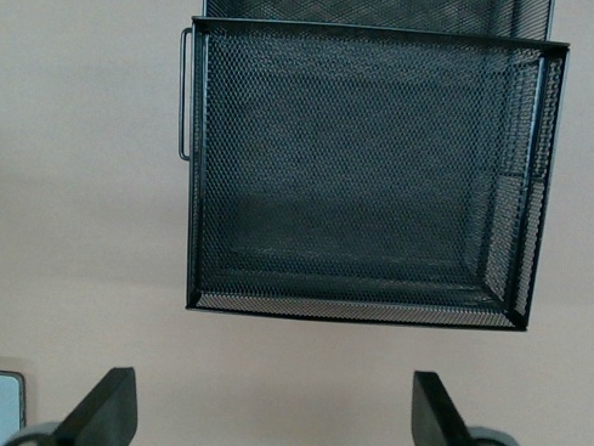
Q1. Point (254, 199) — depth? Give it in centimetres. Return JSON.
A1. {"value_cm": 47.0}

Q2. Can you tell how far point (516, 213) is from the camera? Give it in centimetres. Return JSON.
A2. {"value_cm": 35.4}

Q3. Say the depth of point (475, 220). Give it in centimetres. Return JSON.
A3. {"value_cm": 44.9}

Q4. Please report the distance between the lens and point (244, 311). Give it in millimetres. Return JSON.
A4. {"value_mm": 341}

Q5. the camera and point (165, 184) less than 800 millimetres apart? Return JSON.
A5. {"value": true}

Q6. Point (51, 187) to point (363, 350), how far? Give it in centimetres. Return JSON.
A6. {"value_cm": 36.5}

